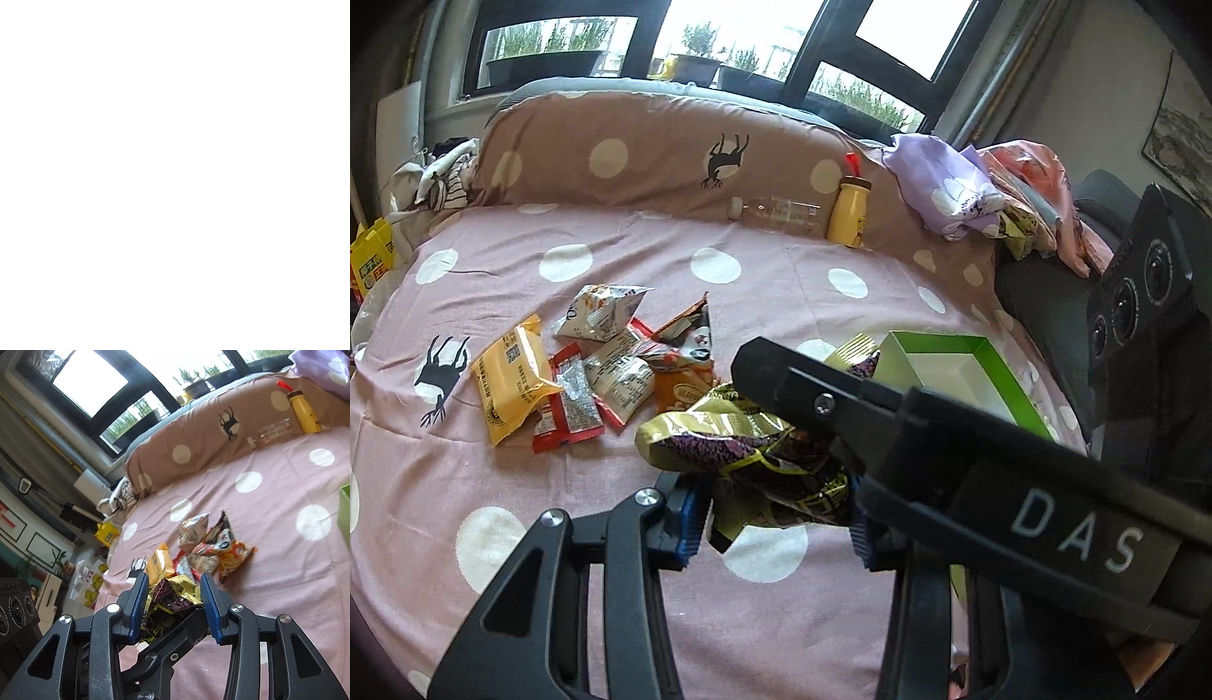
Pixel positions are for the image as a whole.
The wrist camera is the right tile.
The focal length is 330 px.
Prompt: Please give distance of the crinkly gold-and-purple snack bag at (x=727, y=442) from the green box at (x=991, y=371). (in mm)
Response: I'd say 435 mm.

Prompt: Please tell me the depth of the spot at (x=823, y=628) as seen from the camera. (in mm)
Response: Around 172 mm.

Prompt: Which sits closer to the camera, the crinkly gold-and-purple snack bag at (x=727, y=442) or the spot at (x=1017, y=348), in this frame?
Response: The closer one is the crinkly gold-and-purple snack bag at (x=727, y=442).

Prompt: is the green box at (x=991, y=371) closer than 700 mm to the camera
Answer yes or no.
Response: Yes.

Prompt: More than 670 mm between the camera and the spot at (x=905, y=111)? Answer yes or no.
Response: Yes.

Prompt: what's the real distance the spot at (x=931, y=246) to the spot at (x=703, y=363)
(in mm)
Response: Around 680 mm, point to point.

